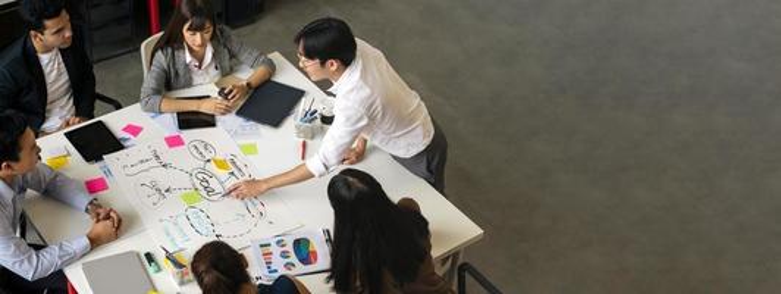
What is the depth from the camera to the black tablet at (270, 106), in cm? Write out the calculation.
Edge pixels: (235, 113), (305, 91)
Physical size parallel to the image plane ≈ 26.9 cm
Size in the image = √((305 − 235)² + (113 − 91)²) = 73 px
Focal length ≈ 970 px
Distance from the camera = focal length × physical size ÷ size in the image = 970 × 26.9 ÷ 73 = 357.4 cm
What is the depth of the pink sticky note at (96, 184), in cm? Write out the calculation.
Edge pixels: (86, 188), (107, 180)
Physical size parallel to the image plane ≈ 7.1 cm
Size in the image = √((107 − 86)² + (188 − 180)²) = 22 px
Distance from the camera = focal length × physical size ÷ size in the image = 970 × 7.1 ÷ 22 = 313.0 cm
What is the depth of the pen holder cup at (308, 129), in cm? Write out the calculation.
Edge pixels: (294, 127), (322, 127)
Physical size parallel to the image plane ≈ 9.5 cm
Size in the image = 322 − 294 = 28 px
Distance from the camera = focal length × physical size ÷ size in the image = 970 × 9.5 ÷ 28 = 329.1 cm
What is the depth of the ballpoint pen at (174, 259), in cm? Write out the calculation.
Edge pixels: (160, 246), (182, 268)
Physical size parallel to the image plane ≈ 9.5 cm
Size in the image = √((182 − 160)² + (268 − 246)²) = 31 px
Distance from the camera = focal length × physical size ÷ size in the image = 970 × 9.5 ÷ 31 = 297.3 cm
